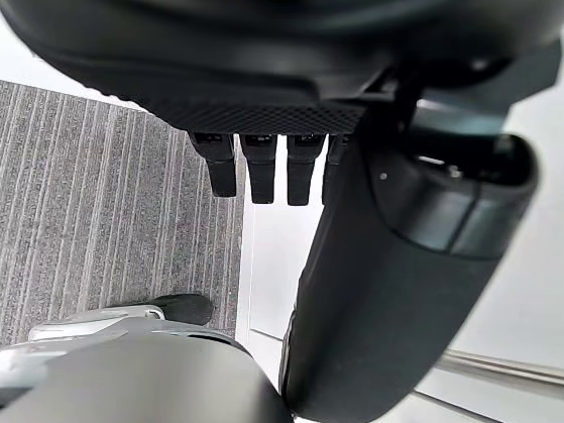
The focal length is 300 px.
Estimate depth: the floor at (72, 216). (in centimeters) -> 55.1
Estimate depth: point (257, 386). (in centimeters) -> 8.2
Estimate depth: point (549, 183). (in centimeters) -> 12.1
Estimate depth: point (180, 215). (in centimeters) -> 61.5
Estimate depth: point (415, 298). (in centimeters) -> 5.0
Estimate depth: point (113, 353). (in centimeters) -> 6.8
